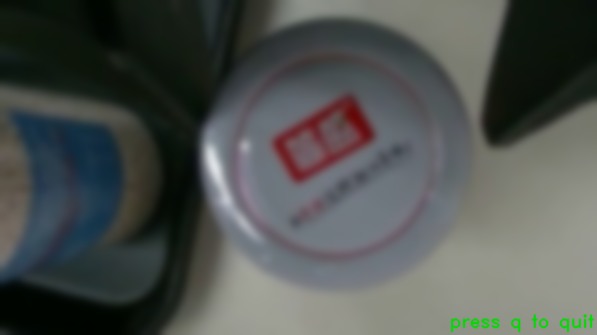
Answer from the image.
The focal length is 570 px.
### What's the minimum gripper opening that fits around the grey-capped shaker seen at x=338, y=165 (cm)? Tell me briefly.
Looks like 6.0 cm.

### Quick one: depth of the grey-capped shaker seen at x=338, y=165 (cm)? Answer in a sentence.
It's 12.5 cm away.

